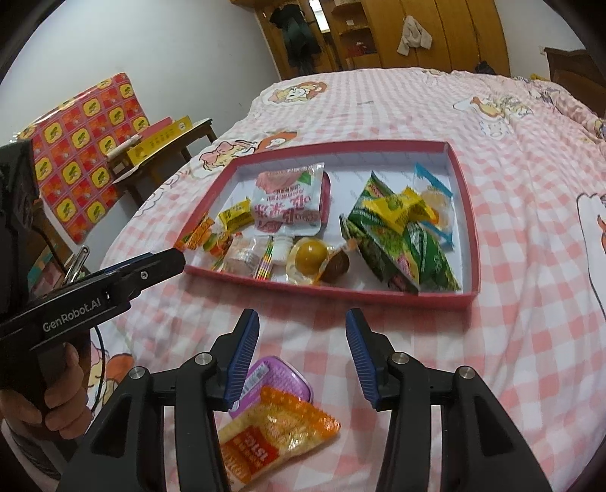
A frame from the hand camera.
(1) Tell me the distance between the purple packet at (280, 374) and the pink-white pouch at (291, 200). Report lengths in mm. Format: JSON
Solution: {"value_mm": 144}
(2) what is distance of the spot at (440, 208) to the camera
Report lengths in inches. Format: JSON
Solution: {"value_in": 6.6}
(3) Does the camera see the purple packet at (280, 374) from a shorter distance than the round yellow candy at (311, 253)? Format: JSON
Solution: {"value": true}
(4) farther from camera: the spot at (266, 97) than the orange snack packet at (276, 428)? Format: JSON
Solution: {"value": true}
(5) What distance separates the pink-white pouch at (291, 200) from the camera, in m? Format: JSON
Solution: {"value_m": 0.206}
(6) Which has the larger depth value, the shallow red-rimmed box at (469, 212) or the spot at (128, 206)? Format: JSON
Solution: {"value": "spot at (128, 206)"}
